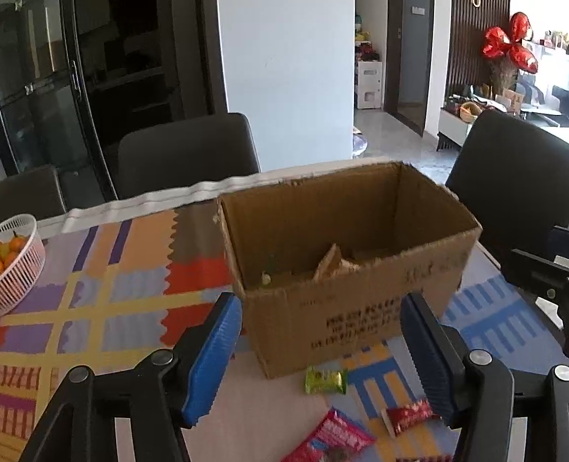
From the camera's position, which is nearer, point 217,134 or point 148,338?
point 148,338

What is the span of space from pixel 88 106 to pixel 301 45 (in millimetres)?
1089

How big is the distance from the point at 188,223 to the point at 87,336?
279 mm

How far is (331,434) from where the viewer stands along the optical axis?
0.239 meters

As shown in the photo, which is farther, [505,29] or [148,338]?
[505,29]

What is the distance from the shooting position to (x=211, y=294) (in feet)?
1.364

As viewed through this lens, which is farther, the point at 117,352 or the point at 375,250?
the point at 375,250

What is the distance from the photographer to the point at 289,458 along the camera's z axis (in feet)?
0.741

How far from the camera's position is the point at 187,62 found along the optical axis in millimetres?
1279

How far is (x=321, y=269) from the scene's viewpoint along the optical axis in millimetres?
387

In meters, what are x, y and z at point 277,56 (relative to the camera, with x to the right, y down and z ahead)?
(-0.047, -0.751, 1.181)

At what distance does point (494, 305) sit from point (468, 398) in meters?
0.372

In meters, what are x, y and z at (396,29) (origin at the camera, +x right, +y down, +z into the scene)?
(1.197, -2.269, 2.747)

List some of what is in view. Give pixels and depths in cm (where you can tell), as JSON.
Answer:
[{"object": "small green packet", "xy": [324, 380], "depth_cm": 29.0}, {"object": "pink-red packet", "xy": [326, 449], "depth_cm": 22.8}, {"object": "red bar", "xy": [408, 415], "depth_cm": 23.9}, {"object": "patterned counter", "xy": [89, 279], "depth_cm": 45.2}, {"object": "open cardboard box", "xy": [348, 259]}]

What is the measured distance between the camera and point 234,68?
118.2 centimetres

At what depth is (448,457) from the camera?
201 mm

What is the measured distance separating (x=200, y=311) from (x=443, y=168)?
2.310 m

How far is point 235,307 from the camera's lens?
11.4 centimetres
